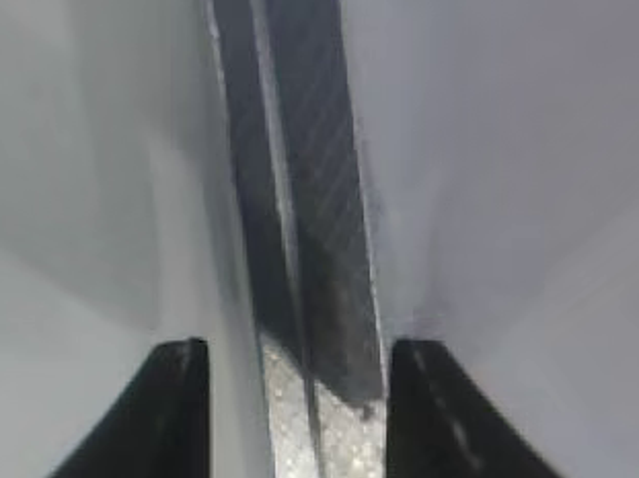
* **the point at (x=568, y=431) vs the grey frame rail @ (x=282, y=101) closest:** the grey frame rail @ (x=282, y=101)
* **distance from camera to the point at (x=531, y=419):** 14.4 centimetres
* **more distant of the point at (x=93, y=349) / the point at (x=426, y=417):** the point at (x=93, y=349)
* **the grey frame rail @ (x=282, y=101) ↔ the point at (x=93, y=349) distance:** 4.0 centimetres
* **depth of the point at (x=555, y=368):** 14.2 centimetres
* **the point at (x=50, y=308) depth from viewpoint:** 12.7 centimetres
